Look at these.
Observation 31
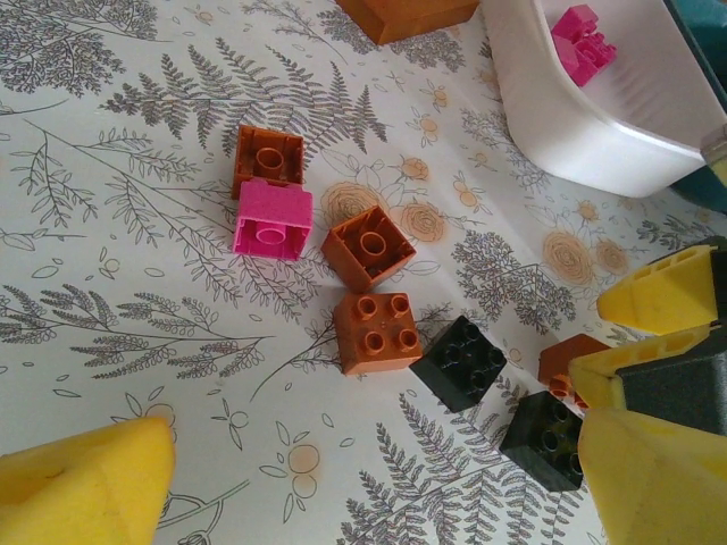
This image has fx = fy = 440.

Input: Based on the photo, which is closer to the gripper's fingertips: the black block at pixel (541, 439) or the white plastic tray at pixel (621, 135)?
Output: The black block.
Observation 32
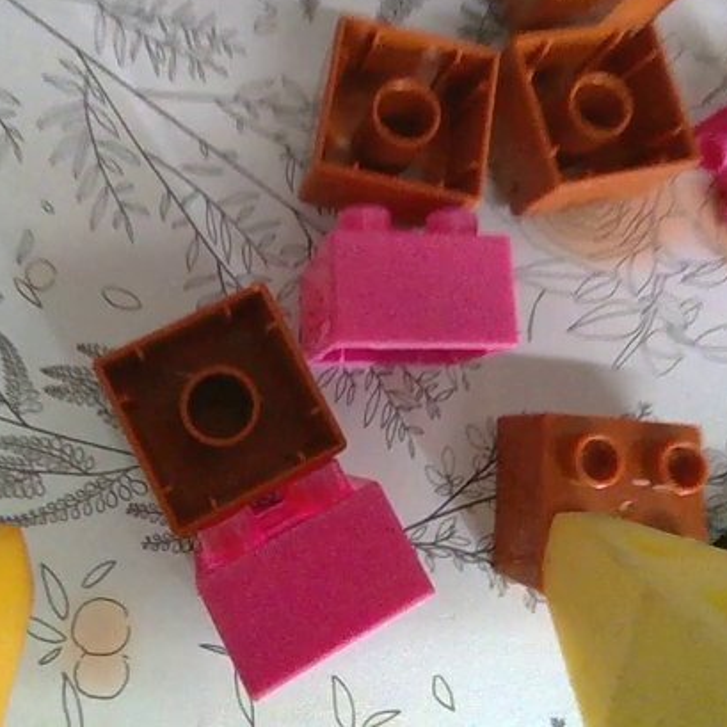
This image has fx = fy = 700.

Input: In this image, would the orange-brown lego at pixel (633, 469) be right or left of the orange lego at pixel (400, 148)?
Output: Right.
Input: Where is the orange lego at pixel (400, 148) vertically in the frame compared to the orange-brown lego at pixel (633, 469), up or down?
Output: Up.
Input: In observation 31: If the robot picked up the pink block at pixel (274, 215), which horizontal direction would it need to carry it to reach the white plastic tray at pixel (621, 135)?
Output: Right.
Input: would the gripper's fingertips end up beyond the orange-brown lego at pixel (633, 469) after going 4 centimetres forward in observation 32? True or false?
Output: True.
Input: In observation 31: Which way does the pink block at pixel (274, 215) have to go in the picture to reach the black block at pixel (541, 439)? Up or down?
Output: Down.
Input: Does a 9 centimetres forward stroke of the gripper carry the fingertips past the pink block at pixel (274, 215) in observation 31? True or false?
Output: False.
